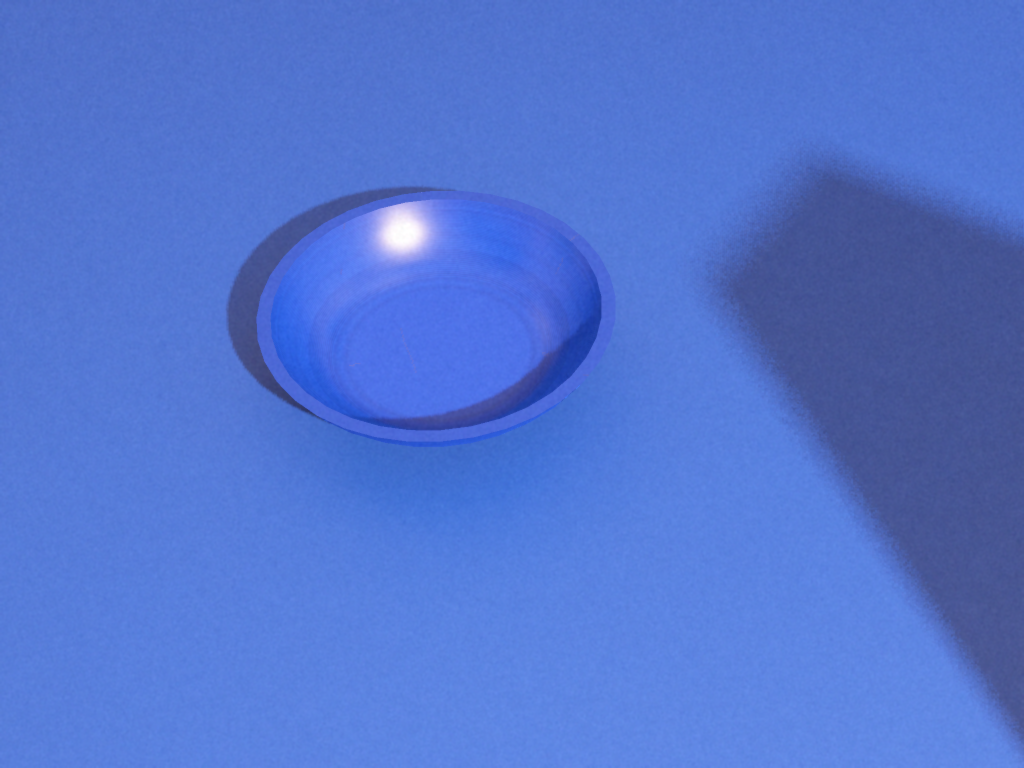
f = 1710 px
[request] Kindly provide the distance between the surface at <1009, 406> and the bowl at <436, 317>. Round it.
[reply] 0.13 m
[request] Of the bowl at <436, 317> and the surface at <564, 634>, which lies nearer to the camera?
[reply] the surface at <564, 634>
[request] What's the distance from my viewpoint to the surface at <339, 281>? Round it.
[reply] 0.39 m
[request] Depth estimate for the surface at <565, 336>, please. Round it.
[reply] 0.37 m
